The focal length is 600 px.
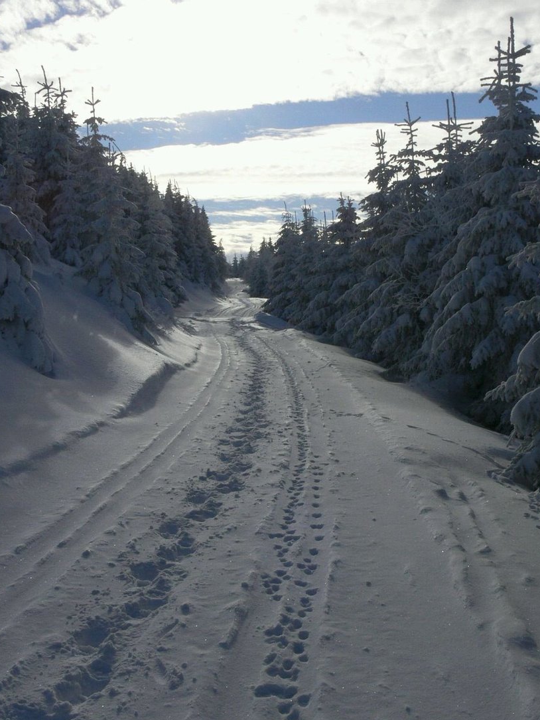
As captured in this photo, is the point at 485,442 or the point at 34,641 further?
the point at 485,442

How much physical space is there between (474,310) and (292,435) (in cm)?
777

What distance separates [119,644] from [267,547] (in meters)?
2.33

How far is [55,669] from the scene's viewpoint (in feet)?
15.6

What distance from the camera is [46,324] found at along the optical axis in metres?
17.9

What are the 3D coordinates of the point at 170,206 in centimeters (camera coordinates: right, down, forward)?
(-1147, -1766, 7071)

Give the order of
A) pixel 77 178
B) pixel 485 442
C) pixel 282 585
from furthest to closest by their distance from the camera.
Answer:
pixel 77 178
pixel 485 442
pixel 282 585

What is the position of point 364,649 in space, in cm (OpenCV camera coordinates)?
(82, 252, 511)

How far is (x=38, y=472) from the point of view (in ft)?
30.6

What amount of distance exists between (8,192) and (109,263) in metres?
5.03

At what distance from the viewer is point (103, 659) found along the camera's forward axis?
4966 mm

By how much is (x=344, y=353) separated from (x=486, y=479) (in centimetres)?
2115

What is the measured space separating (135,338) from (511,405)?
14291mm

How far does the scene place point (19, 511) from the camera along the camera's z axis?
7.89 m

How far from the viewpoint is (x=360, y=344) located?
1243 inches

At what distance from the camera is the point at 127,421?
13.4 metres

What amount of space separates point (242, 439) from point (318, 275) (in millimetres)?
32267

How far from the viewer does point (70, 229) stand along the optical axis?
113 ft

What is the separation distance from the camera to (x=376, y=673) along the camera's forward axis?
4.78 meters

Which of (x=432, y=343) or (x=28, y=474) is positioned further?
(x=432, y=343)

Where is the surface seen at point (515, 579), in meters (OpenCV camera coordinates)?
(2.63, 2.35, 6.36)

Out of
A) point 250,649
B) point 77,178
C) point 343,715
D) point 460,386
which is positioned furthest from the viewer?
point 77,178

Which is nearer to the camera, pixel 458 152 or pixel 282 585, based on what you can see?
pixel 282 585
